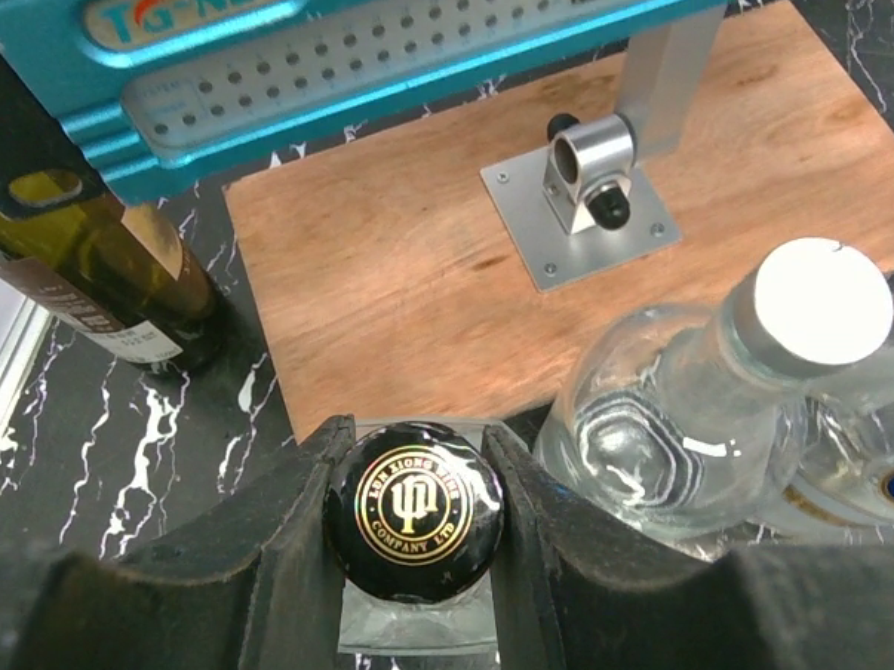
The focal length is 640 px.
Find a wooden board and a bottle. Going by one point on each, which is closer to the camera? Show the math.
Wooden board: pixel (414, 331), depth: about 39.9 cm
Bottle: pixel (672, 432), depth: about 22.1 cm
Comparison: 22.1 < 39.9
Closer: bottle
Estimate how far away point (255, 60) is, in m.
0.103
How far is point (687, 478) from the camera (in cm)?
23.2
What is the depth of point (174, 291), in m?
0.337
